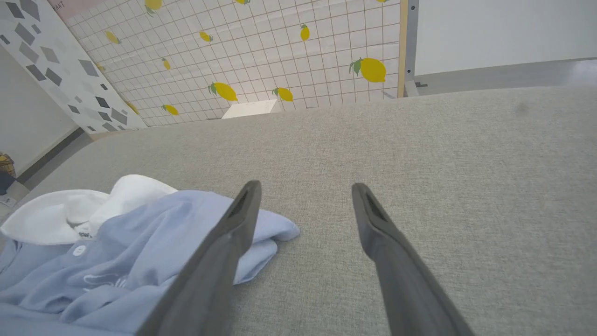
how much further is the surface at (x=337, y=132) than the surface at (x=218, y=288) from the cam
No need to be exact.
25 cm
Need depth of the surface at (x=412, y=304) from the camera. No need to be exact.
6 cm
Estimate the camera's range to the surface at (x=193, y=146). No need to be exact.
38 cm
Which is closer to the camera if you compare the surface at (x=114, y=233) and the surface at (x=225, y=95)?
the surface at (x=114, y=233)
